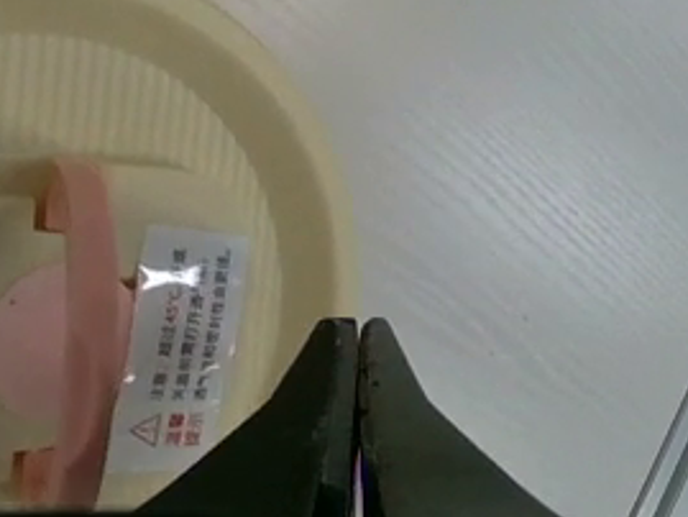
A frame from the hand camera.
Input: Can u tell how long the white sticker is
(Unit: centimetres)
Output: It's 4.0 cm long.
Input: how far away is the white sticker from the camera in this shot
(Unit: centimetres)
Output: Close to 16.1 cm.
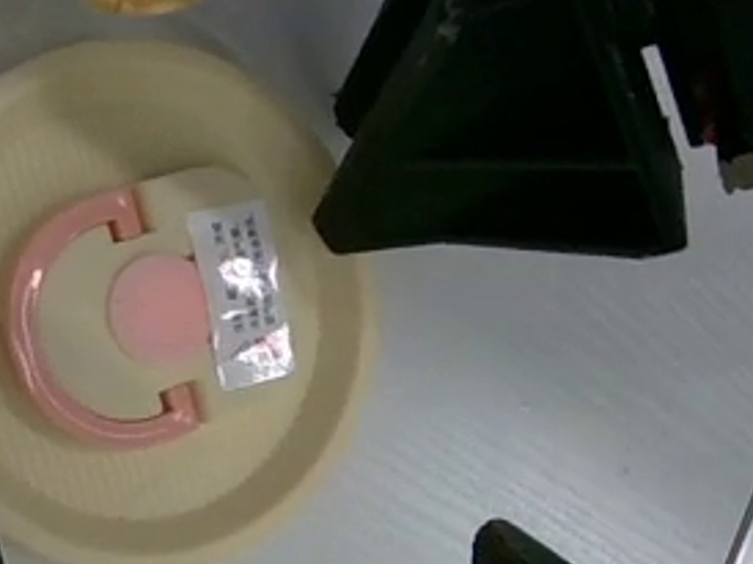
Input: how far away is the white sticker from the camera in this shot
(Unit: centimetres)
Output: Close to 23.8 cm.
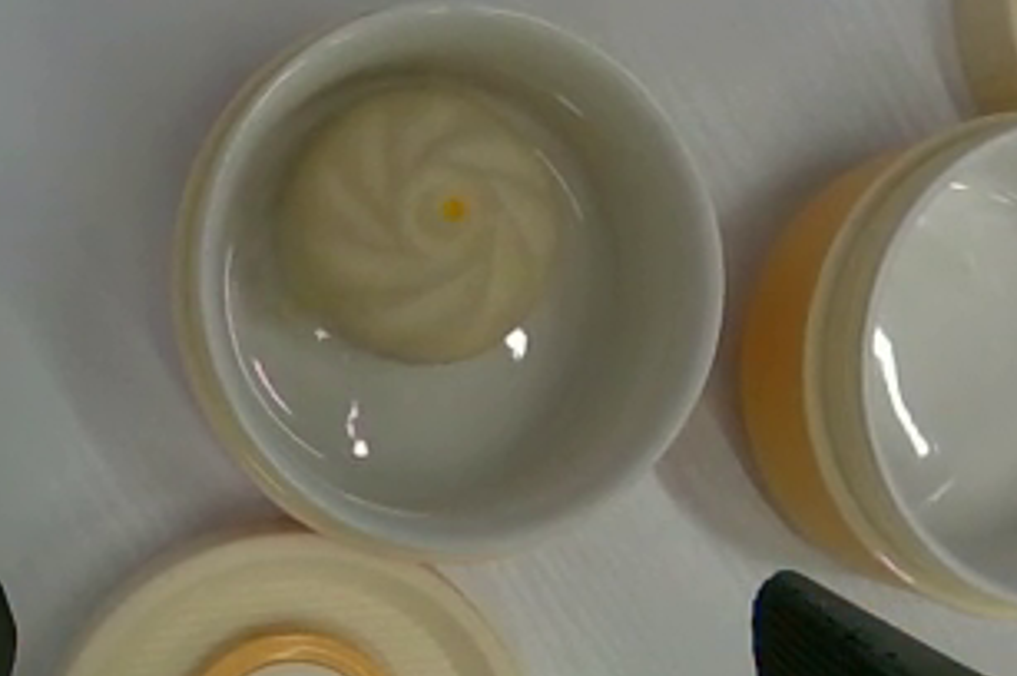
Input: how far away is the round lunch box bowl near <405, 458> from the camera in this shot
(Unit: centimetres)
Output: Close to 29.9 cm.
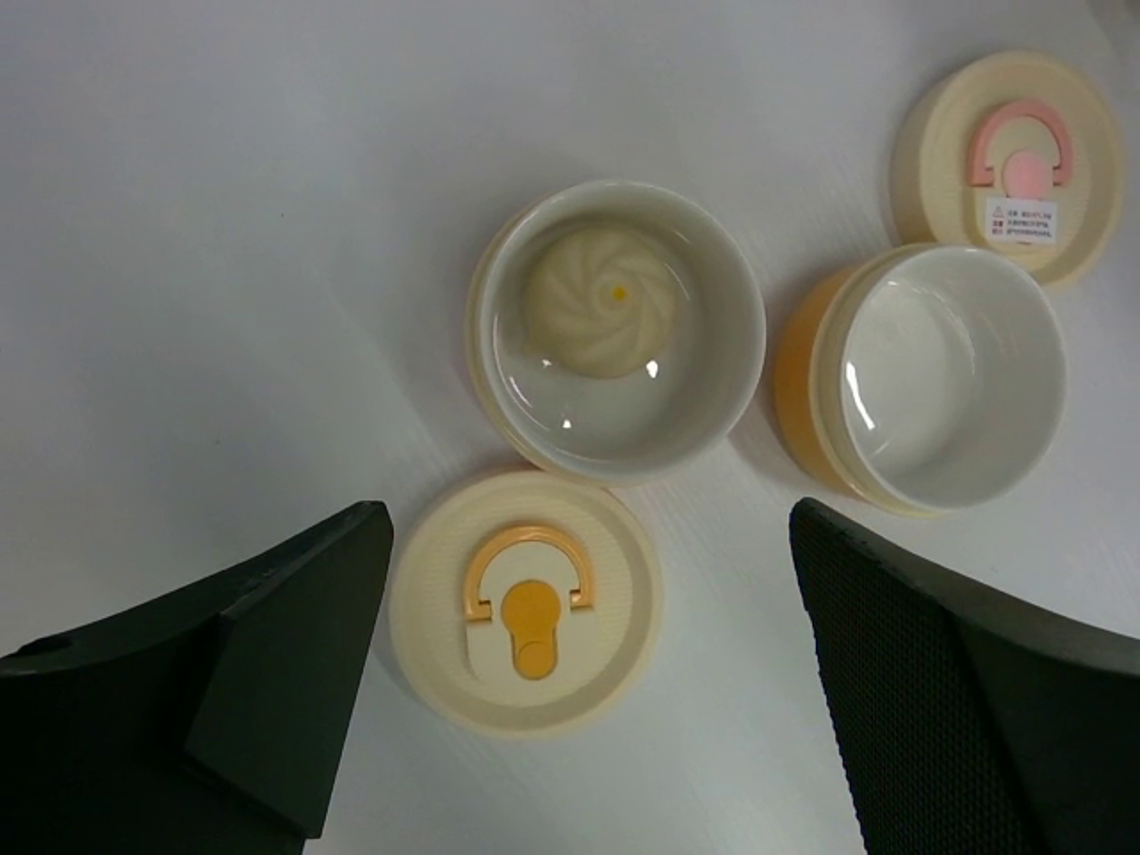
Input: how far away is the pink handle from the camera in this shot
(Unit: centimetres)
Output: Close to 32.2 cm.
